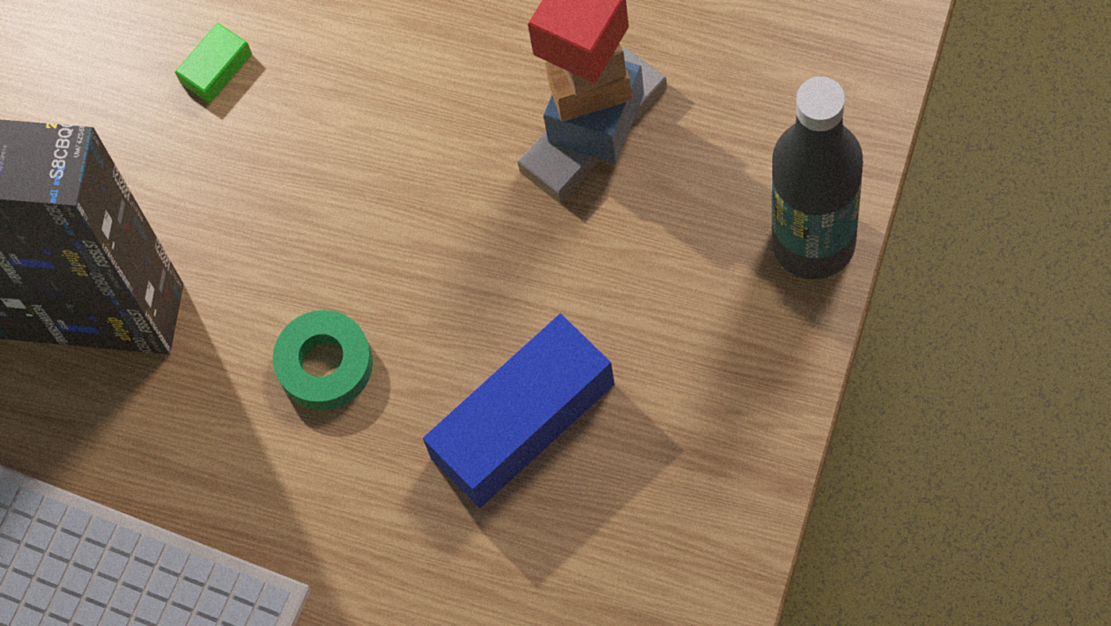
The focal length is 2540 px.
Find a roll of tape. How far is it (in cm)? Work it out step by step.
Position in the image: (310, 337)
Endpoints: (300, 315), (345, 404)
Apparent span = √((345 − 300)² + (404 − 315)²) = 100 px
Physical span ≈ 7.2 cm
Depth = focal length × physical span ÷ apparent span = 2540 × 7.2 ÷ 100 = 182.9 cm
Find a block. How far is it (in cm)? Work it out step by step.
Position in the image: (520, 410)
Endpoints: (447, 476), (592, 344)
Apparent span = √((592 − 447)² + (476 − 344)²) = 196 px
Physical span ≈ 13.4 cm
Depth = focal length × physical span ÷ apparent span = 2540 × 13.4 ÷ 196 = 173.7 cm
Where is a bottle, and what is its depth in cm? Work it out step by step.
Position in the image: (816, 185)
Endpoints: (772, 177), (861, 177)
Apparent span = 861 − 772 = 89 px
Physical span ≈ 5.8 cm
Depth = focal length × physical span ÷ apparent span = 2540 × 5.8 ÷ 89 = 165.5 cm
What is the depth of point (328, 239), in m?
1.836
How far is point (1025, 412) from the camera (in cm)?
257.5
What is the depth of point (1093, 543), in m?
2.521
